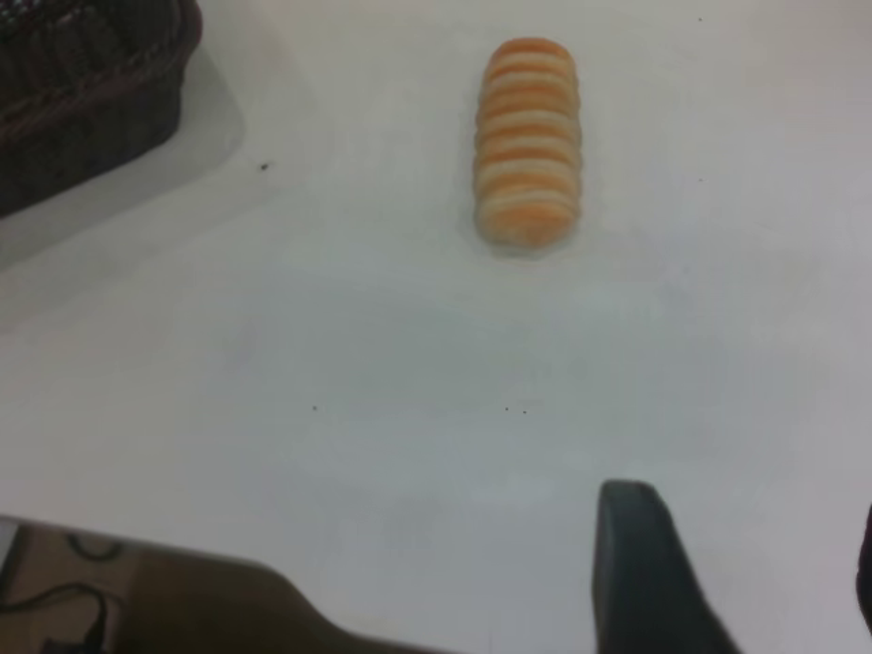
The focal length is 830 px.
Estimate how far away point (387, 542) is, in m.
0.426
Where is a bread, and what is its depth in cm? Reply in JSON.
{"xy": [527, 143], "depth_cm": 47.8}
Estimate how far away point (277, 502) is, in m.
0.437
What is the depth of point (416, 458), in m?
0.445
